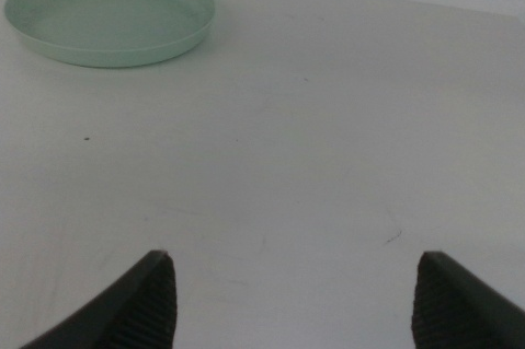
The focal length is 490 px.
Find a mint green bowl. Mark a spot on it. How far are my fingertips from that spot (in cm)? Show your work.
Where the fingertips would meet: at (300, 282), depth ≈ 11.9 cm
Mint green bowl: at (110, 15), depth ≈ 48.0 cm
Ahead = object depth - fingertip depth = 48.0 - 11.9 = 36.1 cm
Right of the fingertips ≈ -16.4 cm
Down from the fingertips ≈ -16.2 cm
Straight-line distance = √(ahead² + right² + down²) = √(36.1² + (-16.4)² + (-16.2)²) = 42.8 cm
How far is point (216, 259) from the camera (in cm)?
27.0
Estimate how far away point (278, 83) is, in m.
0.421
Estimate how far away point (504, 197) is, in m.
0.332
